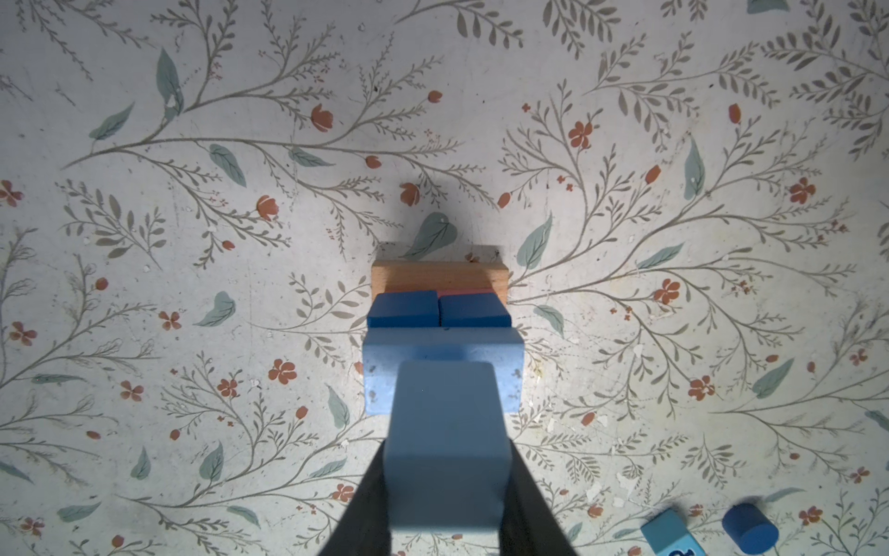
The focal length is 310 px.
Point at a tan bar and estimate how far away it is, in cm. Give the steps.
Location: (438, 277)
Opposite edges: (370, 278), (508, 283)
Size in pixels = sqrt((508 - 370)^2 + (283 - 278)^2) = 138 px
Actual size ≈ 7.5 cm
Depth = focal length * actual size / size in pixels = 310 * 7.5 / 138 = 16.8 cm
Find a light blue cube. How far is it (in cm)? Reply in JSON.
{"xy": [447, 409], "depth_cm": 8.4}
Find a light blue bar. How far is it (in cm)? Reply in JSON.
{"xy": [443, 343], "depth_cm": 11.6}
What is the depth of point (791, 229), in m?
0.188
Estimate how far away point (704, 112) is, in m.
0.169
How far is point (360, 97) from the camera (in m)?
0.159
